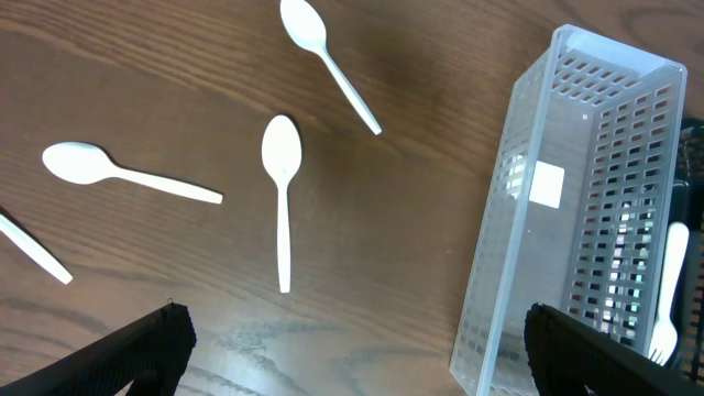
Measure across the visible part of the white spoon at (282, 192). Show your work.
Actual span ≈ 17.1 cm
Edges: (282, 116), (282, 292)
Apparent span = 292 - 116 = 176 px
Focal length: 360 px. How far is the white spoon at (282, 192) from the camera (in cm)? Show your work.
Distance = focal length × actual span / apparent span = 360 × 17.1 / 176 = 35.0 cm
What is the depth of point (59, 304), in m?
0.314
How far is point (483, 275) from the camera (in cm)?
33.0
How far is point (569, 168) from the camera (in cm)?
38.8
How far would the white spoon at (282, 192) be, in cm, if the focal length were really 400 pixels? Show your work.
Distance = focal length × actual span / apparent span = 400 × 17.1 / 176 = 38.9 cm
